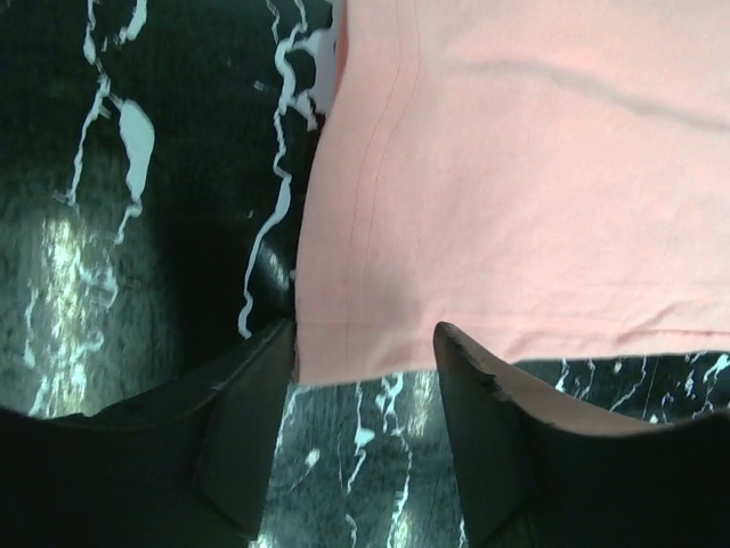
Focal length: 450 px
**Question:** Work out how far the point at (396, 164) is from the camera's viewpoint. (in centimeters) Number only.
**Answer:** 15.4

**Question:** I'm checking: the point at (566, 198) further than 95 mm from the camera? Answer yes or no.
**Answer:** yes

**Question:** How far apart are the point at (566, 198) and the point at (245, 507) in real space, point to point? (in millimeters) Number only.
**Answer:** 163

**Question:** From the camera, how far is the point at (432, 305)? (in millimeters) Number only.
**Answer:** 172

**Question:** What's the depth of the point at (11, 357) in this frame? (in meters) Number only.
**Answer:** 0.125

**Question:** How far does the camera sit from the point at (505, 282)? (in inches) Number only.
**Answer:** 7.1

